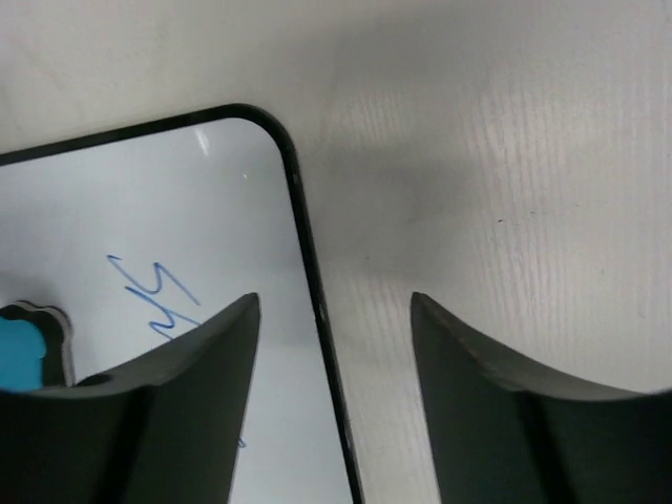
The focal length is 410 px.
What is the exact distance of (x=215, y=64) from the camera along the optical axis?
17.0cm

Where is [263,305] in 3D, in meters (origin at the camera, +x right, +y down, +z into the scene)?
(-0.035, 0.023, 0.196)

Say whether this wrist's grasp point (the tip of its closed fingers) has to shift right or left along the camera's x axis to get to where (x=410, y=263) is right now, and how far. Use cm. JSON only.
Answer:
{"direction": "right", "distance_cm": 3.3}

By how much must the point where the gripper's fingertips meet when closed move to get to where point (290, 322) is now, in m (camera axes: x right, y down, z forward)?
(-0.021, 0.014, 0.047)

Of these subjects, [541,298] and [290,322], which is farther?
[290,322]

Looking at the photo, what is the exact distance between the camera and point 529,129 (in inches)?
6.07

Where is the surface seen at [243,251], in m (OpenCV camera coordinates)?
(-0.044, -0.003, 0.190)

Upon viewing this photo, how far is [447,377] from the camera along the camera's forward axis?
0.10 m

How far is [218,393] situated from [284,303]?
0.303 ft

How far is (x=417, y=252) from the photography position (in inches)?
6.93

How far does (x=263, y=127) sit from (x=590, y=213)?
13.6 centimetres

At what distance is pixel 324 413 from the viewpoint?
207mm

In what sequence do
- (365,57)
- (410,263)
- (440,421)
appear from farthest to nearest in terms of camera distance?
1. (410,263)
2. (365,57)
3. (440,421)

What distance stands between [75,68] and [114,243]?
0.08 metres

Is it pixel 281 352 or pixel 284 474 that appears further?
pixel 284 474

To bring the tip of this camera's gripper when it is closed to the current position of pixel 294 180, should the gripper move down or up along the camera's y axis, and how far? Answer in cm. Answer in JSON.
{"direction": "up", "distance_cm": 5.1}

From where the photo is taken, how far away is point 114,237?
201 millimetres

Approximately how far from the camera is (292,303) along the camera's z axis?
0.19 m

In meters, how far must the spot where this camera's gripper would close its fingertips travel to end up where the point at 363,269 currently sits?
0.04

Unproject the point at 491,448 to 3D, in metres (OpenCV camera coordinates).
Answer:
(0.028, 0.034, 0.073)

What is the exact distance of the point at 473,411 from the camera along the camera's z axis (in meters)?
0.08

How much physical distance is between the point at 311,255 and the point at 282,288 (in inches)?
0.85

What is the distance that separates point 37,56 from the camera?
185 millimetres

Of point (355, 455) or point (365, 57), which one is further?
point (355, 455)

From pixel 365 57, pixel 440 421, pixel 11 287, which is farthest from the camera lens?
pixel 11 287

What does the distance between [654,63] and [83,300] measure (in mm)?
272

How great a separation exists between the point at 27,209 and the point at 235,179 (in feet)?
0.38
